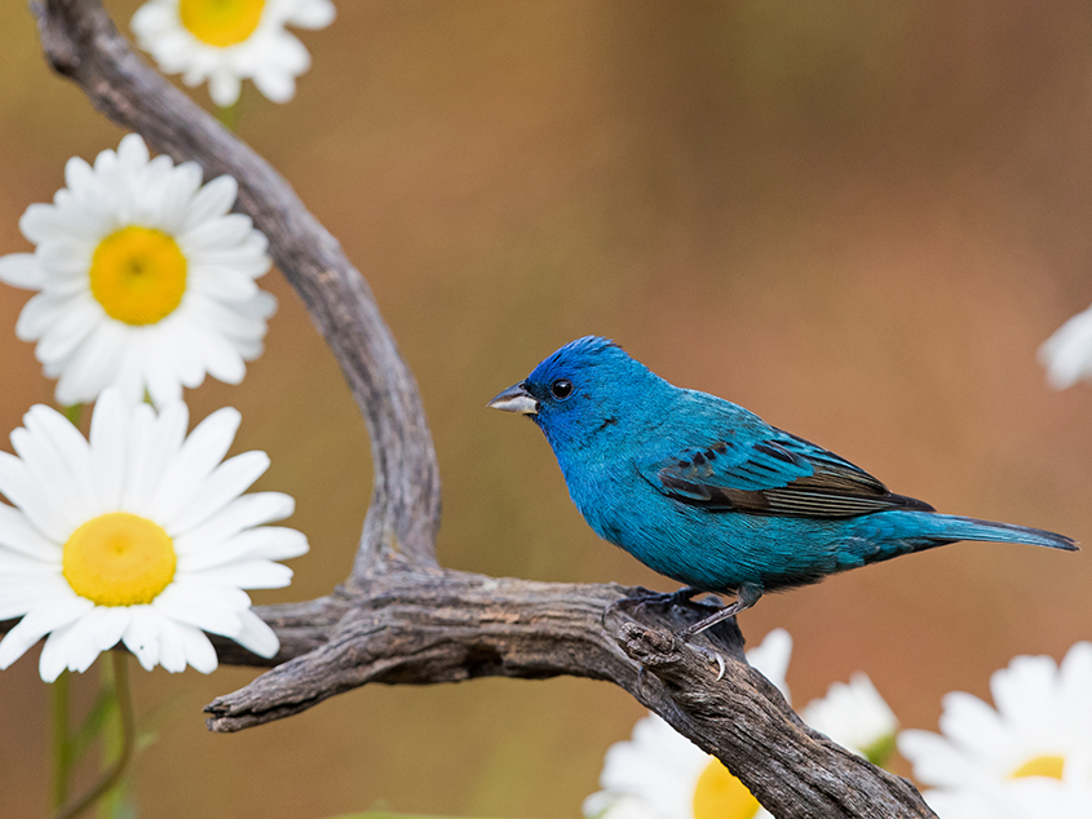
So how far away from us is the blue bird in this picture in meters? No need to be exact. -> 0.38
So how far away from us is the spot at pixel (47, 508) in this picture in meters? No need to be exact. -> 0.34
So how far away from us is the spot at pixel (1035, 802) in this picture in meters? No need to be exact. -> 0.38
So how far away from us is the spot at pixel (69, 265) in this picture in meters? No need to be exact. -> 0.38
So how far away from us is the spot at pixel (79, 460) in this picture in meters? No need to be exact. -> 0.34
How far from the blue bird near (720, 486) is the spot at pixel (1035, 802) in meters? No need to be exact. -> 0.09
